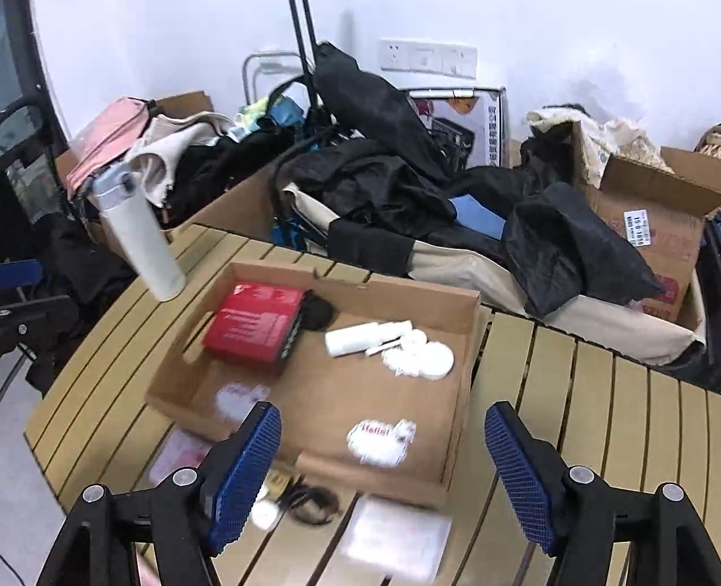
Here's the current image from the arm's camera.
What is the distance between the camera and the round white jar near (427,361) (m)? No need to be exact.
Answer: 0.36 meters.
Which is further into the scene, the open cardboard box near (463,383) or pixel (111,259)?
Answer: Pixel (111,259).
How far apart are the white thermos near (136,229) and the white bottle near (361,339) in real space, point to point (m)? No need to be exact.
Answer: 0.34 meters.
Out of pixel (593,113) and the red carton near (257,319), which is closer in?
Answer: The red carton near (257,319).
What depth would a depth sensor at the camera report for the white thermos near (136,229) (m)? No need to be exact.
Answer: 0.40 meters.
